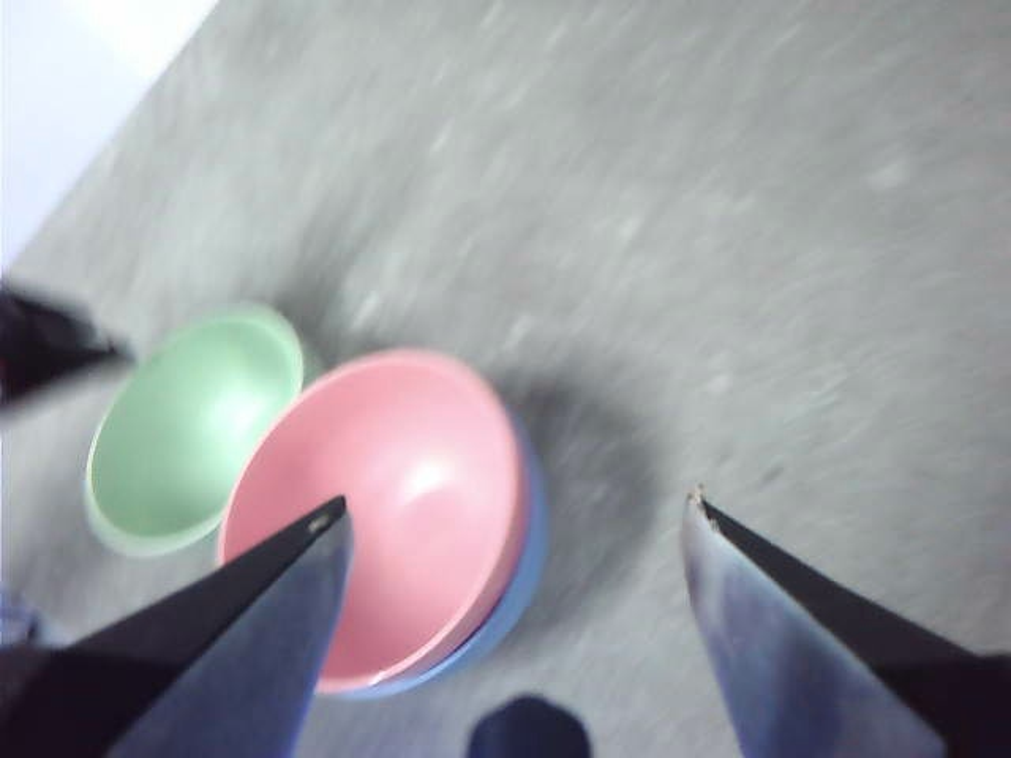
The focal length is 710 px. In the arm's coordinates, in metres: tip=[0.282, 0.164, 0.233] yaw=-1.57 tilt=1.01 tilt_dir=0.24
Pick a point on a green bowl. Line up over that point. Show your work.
Green bowl: pixel (177, 435)
Spot straight below the gripper: (690, 712)
Gap right in the picture: about -0.306 m
Gap up in the picture: about 0.175 m
Picture right, in the arm's axes = (cos(yaw), sin(yaw)) = (cos(-1.57), sin(-1.57)) = (0.001, -1.000)
Picture up, in the arm's axes = (-sin(yaw), cos(yaw)) = (1.000, 0.001)
Move = gap right * picture right + gap up * picture up = -0.306 * (0.001, -1.000) + 0.175 * (1.000, 0.001) = (0.175, 0.306) m
Target = tip + move = (0.282, 0.164) + (0.175, 0.306) = (0.457, 0.470) m
Length of the move = sqrt(0.175^2 + 0.306^2) = 0.353 m
Lined up to begin with (within 0.02 m)? 0.353 >= 0.02, so no
